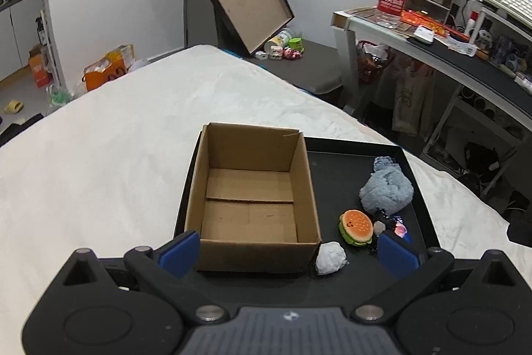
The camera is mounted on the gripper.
If the burger toy were pushed directly away from the centre of the photo, which way would it move in the image, right or left?

right

Which side of the image, right or left, is nearer to the grey-blue plush?

right

